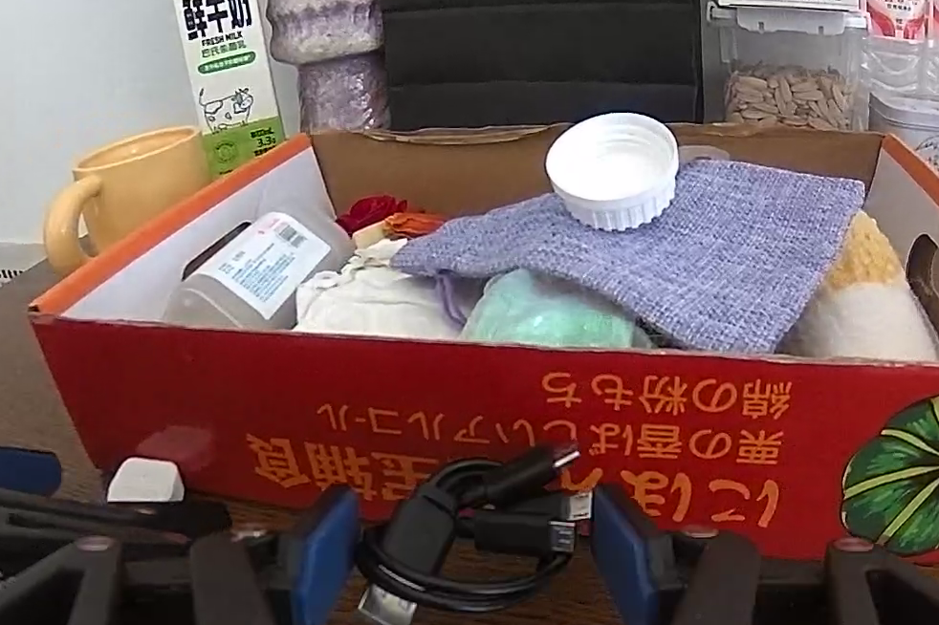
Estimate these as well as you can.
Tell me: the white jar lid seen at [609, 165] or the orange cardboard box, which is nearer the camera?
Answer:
the orange cardboard box
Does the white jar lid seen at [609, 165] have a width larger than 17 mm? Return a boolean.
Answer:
true
